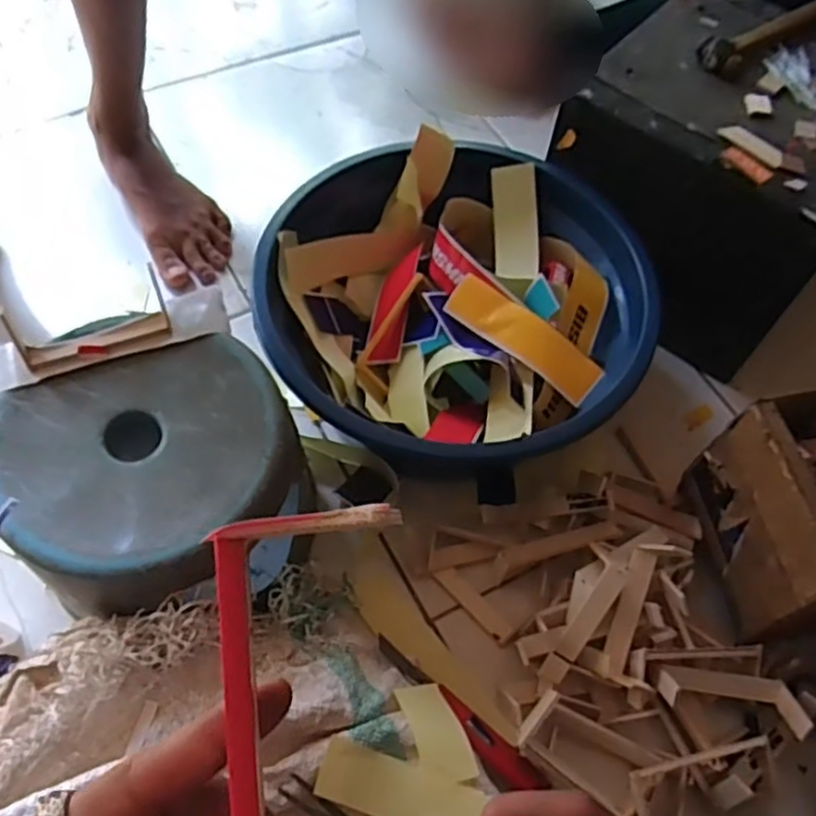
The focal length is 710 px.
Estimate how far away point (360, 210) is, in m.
0.618
